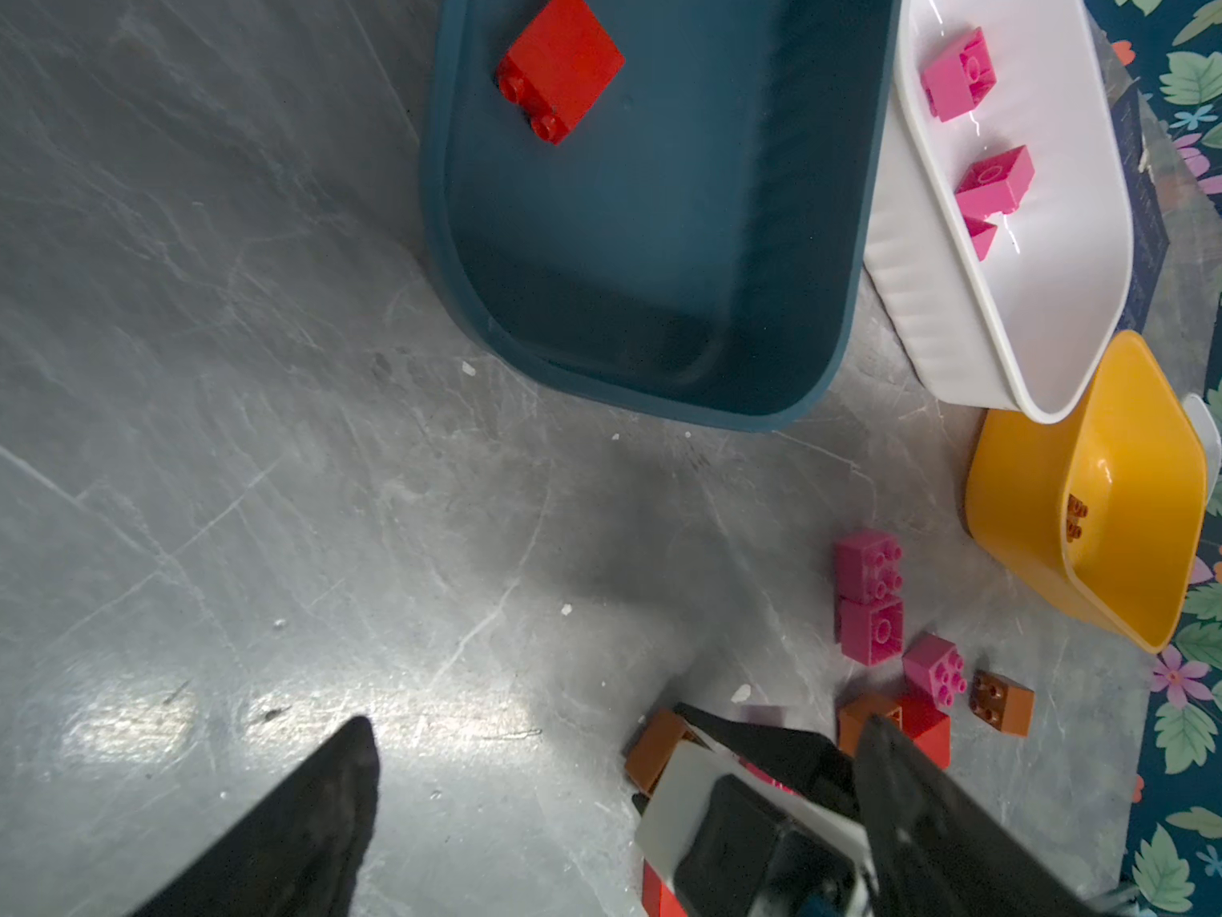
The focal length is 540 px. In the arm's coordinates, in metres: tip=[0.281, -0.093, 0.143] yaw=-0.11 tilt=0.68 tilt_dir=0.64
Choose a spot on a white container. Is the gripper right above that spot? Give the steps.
White container: at (1066, 233)
Going straight down, the gripper lands at: (458, 573)
Error right in the image ≈ 0.387 m
Error up in the image ≈ 0.170 m
Image right, in the arm's axes = (cos(yaw), sin(yaw)) = (cos(-0.11), sin(-0.11)) = (0.994, -0.110)
Image up, in the arm's axes = (-sin(yaw), cos(yaw)) = (0.110, 0.994)
Move = error right × image right + error up × image up = 0.387 × (0.994, -0.110) + 0.170 × (0.110, 0.994) = (0.403, 0.126) m
Target = tip + move = (0.281, -0.093) + (0.403, 0.126) = (0.684, 0.033) m
Distance to move = √(0.403² + 0.126²) = 0.422 m
Lined up (within 0.02 m)? 0.422 ≥ 0.02, so no
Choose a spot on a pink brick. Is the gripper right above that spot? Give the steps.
Pink brick: at (869, 624)
Going straight down, the gripper lands at: (458, 573)
Error right in the image ≈ 0.219 m
Error up in the image ≈ -0.053 m
Image right, in the arm's axes = (cos(yaw), sin(yaw)) = (cos(-0.11), sin(-0.11)) = (0.994, -0.110)
Image up, in the arm's axes = (-sin(yaw), cos(yaw)) = (0.110, 0.994)
Move = error right × image right + error up × image up = 0.219 × (0.994, -0.110) + (-0.053) × (0.110, 0.994) = (0.212, -0.077) m
Target = tip + move = (0.281, -0.093) + (0.212, -0.077) = (0.493, -0.170) m
Distance to move = √(0.212² + (-0.077)²) = 0.226 m
Lined up (within 0.02 m)? 0.226 ≥ 0.02, so no
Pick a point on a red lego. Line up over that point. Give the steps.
Red lego: at (559, 66)
Going straight down, the gripper lands at: (458, 573)
Error right in the image ≈ 0.032 m
Error up in the image ≈ 0.176 m
Image right, in the arm's axes = (cos(yaw), sin(yaw)) = (cos(-0.11), sin(-0.11)) = (0.994, -0.110)
Image up, in the arm's axes = (-sin(yaw), cos(yaw)) = (0.110, 0.994)
Move = error right × image right + error up × image up = 0.032 × (0.994, -0.110) + 0.176 × (0.110, 0.994) = (0.051, 0.171) m
Target = tip + move = (0.281, -0.093) + (0.051, 0.171) = (0.332, 0.078) m
Distance to move = √(0.051² + 0.171²) = 0.178 m
Lined up before moving (within 0.02 m)? 0.178 ≥ 0.02, so no
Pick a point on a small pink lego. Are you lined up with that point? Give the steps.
Small pink lego: at (960, 73)
Going straight down, the gripper lands at: (458, 573)
Error right in the image ≈ 0.275 m
Error up in the image ≈ 0.241 m
Image right, in the arm's axes = (cos(yaw), sin(yaw)) = (cos(-0.11), sin(-0.11)) = (0.994, -0.110)
Image up, in the arm's axes = (-sin(yaw), cos(yaw)) = (0.110, 0.994)
Move = error right × image right + error up × image up = 0.275 × (0.994, -0.110) + 0.241 × (0.110, 0.994) = (0.300, 0.209) m
Target = tip + move = (0.281, -0.093) + (0.300, 0.209) = (0.581, 0.116) m
Distance to move = √(0.300² + 0.209²) = 0.366 m
Lined up (within 0.02 m)? 0.366 ≥ 0.02, so no
